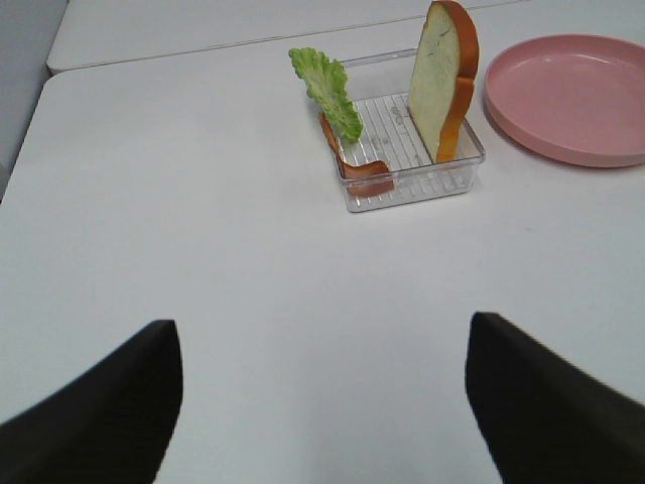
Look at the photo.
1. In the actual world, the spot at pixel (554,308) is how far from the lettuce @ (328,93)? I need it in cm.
30
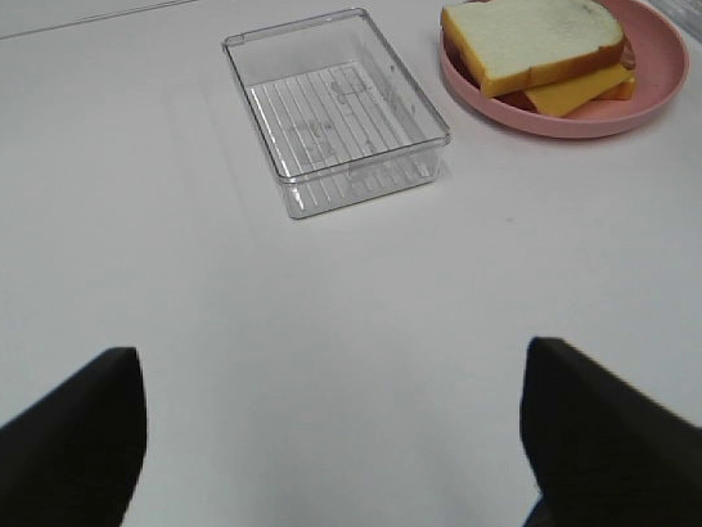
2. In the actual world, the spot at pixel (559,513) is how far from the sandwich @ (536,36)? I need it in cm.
49
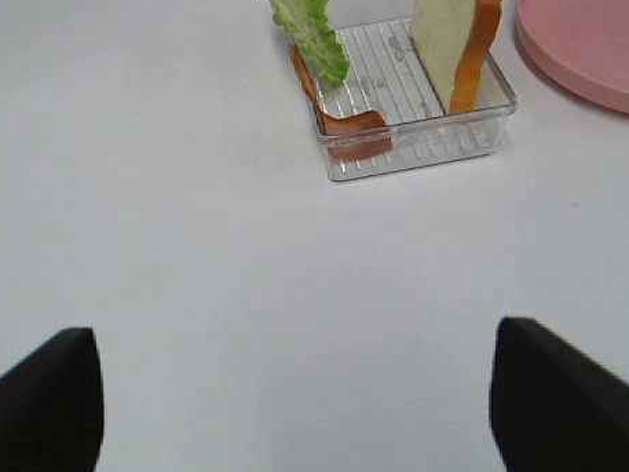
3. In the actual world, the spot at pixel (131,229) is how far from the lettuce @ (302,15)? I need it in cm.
21
